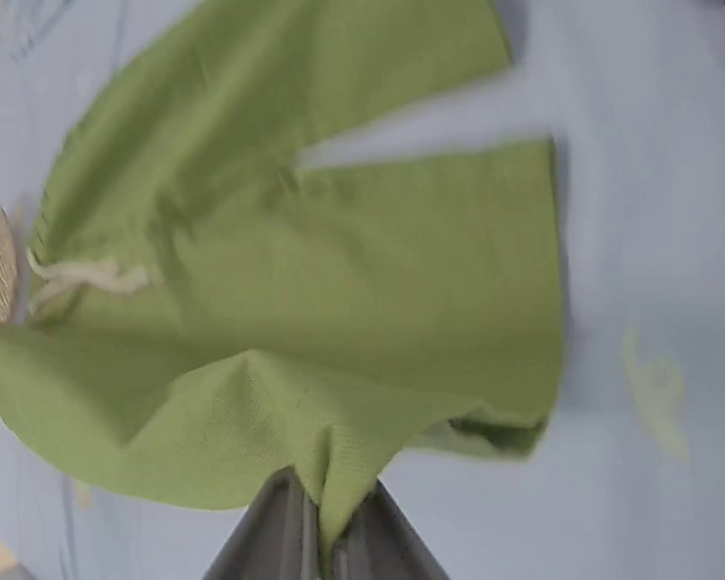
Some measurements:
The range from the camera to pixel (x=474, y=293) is 19 centimetres.
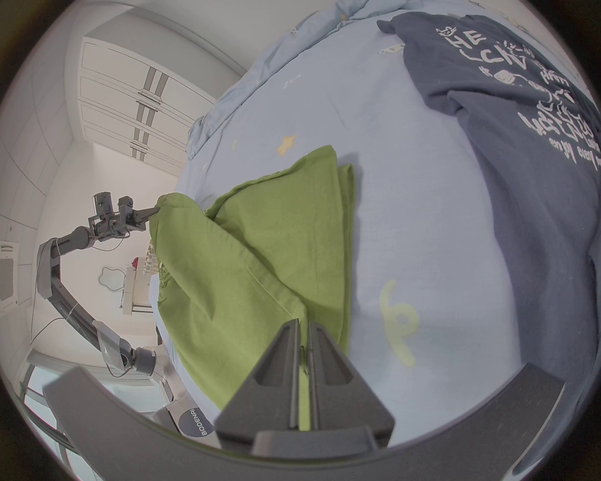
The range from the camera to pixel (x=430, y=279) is 8 centimetres.
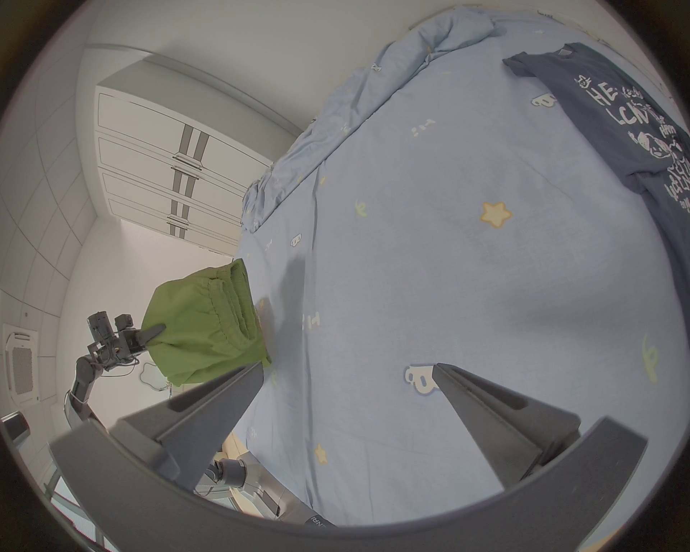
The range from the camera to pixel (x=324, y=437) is 24 centimetres.
